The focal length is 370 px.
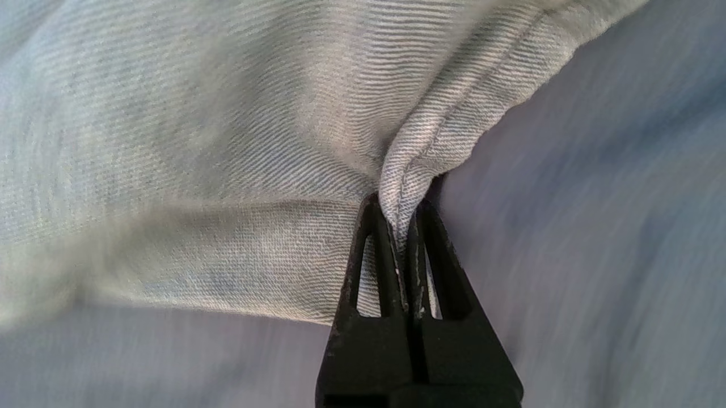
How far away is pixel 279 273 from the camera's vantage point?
118mm

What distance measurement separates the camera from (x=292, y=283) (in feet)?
0.388
